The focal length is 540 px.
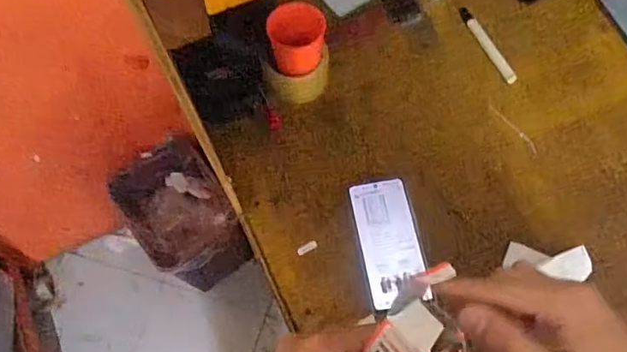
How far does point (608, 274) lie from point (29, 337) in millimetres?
1181

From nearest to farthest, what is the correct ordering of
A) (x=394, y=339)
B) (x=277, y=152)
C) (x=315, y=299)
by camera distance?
(x=394, y=339) < (x=315, y=299) < (x=277, y=152)

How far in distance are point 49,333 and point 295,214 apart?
1058 mm

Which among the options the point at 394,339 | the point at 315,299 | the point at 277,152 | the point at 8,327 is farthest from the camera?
the point at 8,327

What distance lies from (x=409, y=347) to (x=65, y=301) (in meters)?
1.350

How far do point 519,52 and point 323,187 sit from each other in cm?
36.1

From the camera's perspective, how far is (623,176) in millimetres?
691

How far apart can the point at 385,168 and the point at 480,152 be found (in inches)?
5.13

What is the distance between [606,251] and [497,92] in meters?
0.258

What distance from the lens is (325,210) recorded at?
703 mm

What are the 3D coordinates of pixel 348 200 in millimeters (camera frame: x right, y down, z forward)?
(45, 32, 695)

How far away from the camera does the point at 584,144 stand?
2.362ft

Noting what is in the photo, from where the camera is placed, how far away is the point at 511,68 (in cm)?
77.1

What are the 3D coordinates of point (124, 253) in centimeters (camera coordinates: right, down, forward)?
(-52.6, 21.7, 152.2)

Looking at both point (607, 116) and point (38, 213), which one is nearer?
point (607, 116)

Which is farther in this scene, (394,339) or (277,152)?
(277,152)

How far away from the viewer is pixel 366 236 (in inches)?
26.50

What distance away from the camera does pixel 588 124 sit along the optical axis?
2.405 ft

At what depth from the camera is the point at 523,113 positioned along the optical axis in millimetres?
751

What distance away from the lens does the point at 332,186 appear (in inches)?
28.22

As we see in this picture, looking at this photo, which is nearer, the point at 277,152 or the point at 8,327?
the point at 277,152

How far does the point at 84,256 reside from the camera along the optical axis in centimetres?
151.1

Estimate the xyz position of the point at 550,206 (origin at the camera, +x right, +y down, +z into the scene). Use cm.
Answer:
(30.2, 3.9, 68.3)
